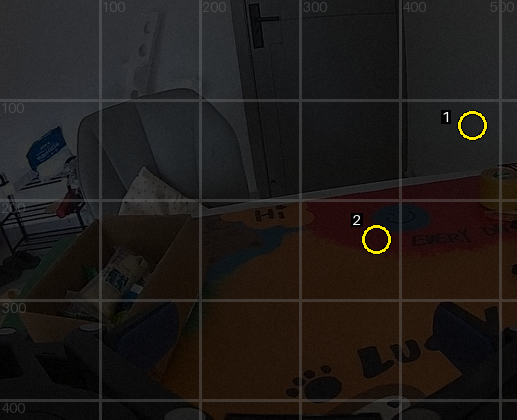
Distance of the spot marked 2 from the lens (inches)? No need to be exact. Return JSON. {"estimate_in": 23}
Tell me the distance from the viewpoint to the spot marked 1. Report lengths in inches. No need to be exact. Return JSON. {"estimate_in": 53}
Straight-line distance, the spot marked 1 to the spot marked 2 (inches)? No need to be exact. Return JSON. {"estimate_in": 42}
